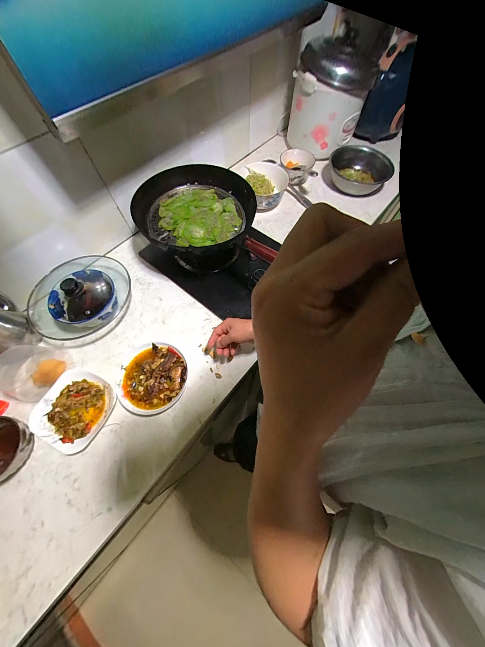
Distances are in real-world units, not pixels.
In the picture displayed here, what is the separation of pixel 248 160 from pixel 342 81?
0.380 meters

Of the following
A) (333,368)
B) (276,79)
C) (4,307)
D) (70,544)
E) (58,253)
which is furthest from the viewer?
(276,79)

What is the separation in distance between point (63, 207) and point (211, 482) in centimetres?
121.0

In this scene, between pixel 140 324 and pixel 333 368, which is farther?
pixel 140 324

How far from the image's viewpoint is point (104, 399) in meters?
0.516

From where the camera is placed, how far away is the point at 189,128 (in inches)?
27.11

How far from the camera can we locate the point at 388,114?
883 millimetres

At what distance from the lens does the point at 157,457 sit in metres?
0.477

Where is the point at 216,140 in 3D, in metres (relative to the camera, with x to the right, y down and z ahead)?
(-0.092, -0.659, 0.807)

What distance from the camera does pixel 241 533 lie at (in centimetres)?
100.8

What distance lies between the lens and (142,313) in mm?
621

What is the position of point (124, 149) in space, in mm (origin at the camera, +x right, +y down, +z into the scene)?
(-303, -448, 576)

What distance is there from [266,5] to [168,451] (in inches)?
38.42

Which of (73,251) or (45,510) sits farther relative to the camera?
(73,251)

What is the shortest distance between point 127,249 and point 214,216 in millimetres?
318

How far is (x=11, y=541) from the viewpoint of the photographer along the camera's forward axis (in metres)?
0.421

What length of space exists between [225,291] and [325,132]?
72.3 centimetres

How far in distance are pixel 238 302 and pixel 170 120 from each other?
0.516 m

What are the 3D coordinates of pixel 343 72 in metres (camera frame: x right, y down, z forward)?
(0.327, -0.810, 0.722)

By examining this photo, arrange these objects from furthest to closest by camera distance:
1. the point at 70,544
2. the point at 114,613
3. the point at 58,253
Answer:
the point at 114,613, the point at 58,253, the point at 70,544

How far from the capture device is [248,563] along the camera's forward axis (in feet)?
3.207

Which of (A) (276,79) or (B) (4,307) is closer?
(B) (4,307)

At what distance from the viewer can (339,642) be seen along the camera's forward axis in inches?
5.45
